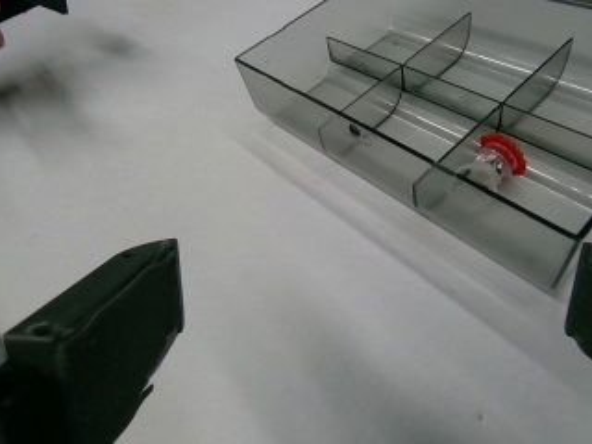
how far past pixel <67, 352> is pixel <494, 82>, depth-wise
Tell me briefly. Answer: Pixel <494, 82> is farther by 15.8 cm.
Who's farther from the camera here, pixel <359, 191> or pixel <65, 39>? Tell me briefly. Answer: I think pixel <65, 39>.
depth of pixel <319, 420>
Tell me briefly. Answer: Close to 13.9 cm.
